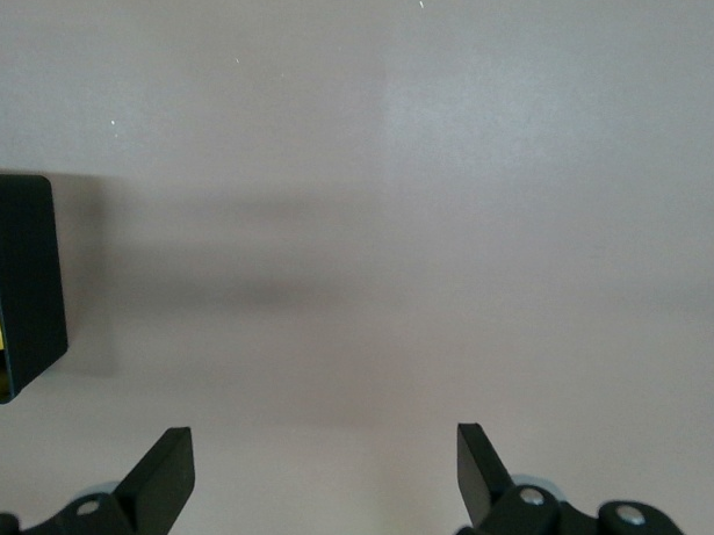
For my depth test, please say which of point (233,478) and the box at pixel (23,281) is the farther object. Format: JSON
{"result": "point (233,478)"}

